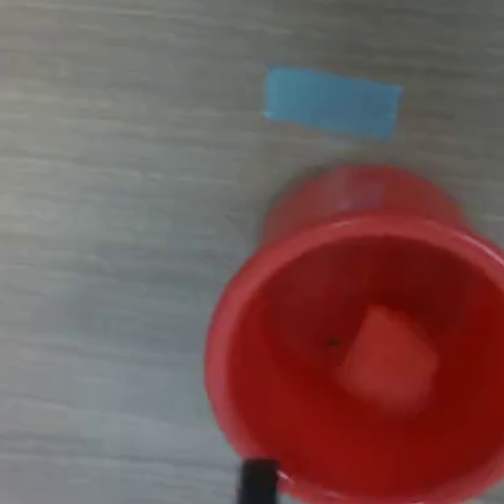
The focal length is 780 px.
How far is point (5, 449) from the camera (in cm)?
31.8
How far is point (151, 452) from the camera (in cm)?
31.6
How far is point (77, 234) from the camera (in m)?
0.281
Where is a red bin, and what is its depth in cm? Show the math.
Position in the image: (383, 458)
Edges: (260, 244), (500, 478)
Apparent size = √((500 − 260)² + (478 − 244)²) = 335 px
Real size ≈ 9.4 cm
Depth = focal length × real size / apparent size = 780 × 9.4 / 335 = 21.9 cm
